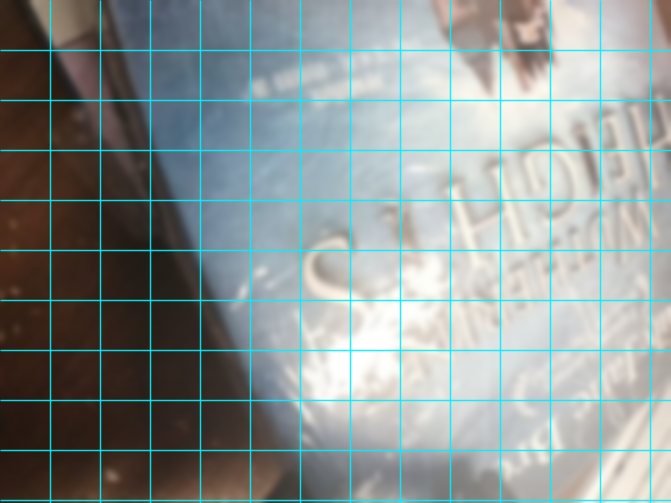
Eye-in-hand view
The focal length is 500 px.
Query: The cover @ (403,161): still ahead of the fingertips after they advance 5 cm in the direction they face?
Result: No
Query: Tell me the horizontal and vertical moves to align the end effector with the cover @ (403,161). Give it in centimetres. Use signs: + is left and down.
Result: -0.2, -6.3
